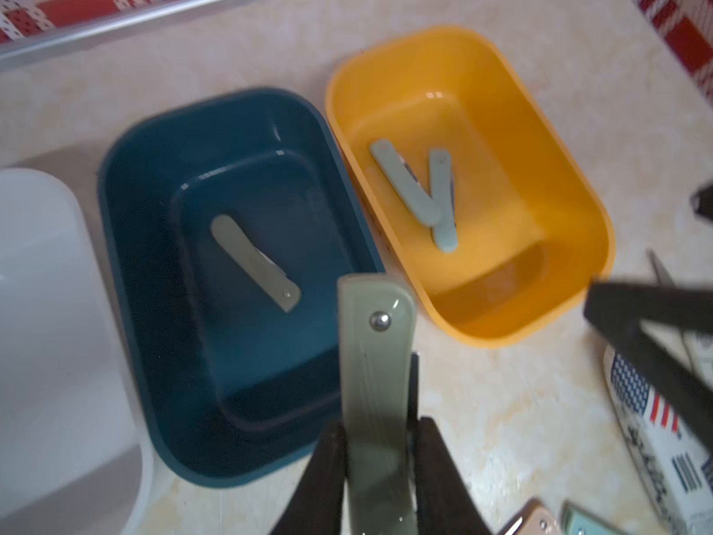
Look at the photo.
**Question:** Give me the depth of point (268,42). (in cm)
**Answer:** 32.7 cm

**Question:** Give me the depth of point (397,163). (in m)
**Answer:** 0.283 m

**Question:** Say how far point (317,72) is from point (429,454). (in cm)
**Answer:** 34.7 cm

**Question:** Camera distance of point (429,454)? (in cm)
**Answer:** 7.6 cm

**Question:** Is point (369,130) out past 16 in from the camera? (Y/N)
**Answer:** N

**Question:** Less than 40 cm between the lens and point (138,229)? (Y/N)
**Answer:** Y

